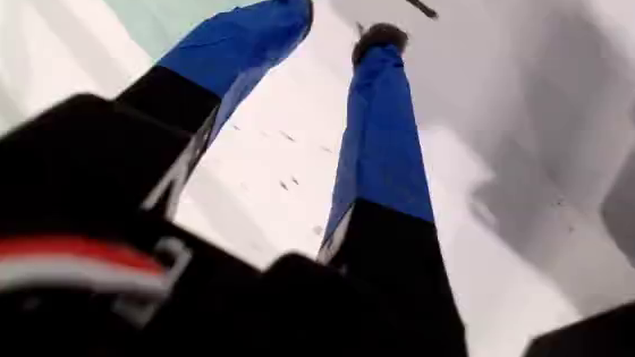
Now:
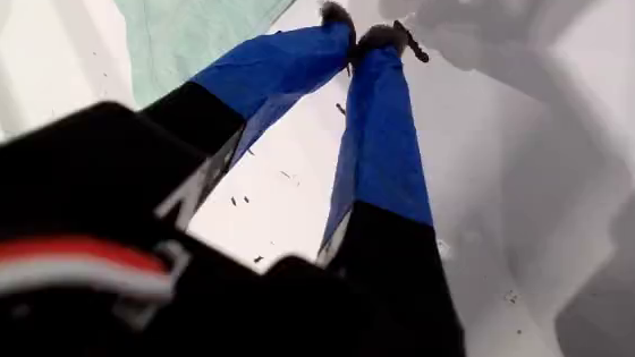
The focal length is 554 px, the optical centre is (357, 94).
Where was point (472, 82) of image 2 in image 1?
[480, 17]
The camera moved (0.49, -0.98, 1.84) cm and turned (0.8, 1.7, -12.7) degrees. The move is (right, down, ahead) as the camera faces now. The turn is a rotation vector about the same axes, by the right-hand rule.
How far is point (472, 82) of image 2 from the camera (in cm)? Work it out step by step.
Match in image 1: (480, 17)
Lens distortion: small
Without the rotation = (480, 17) rotated by (-0.8, -1.7, 12.7) degrees = (476, 52)
Shift in y = 52 - 82 = -30 px
Pixels from centre = 52 - 94 = -42 px
Depth = (focal length * move down - pixels from centre * move ahead) / shift = (554 * (-0.98) - (-42) * 1.84) / (-30) = (-542.92 - (-77.28)) / (-30) = -465.64 / (-30) = 15.5 cm
